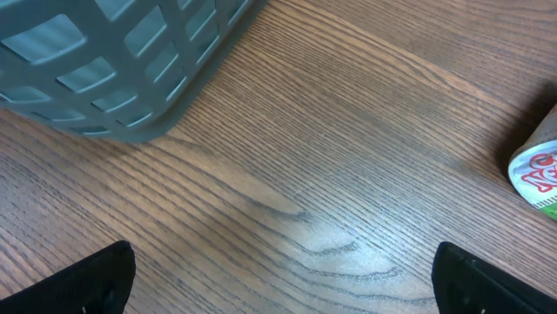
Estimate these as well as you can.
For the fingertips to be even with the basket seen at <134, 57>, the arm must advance 0.06 meters.
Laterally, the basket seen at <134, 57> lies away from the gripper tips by 0.06 meters left.
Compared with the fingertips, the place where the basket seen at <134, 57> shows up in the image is higher.
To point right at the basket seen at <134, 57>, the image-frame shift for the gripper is up.
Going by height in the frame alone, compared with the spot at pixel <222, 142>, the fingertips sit lower.
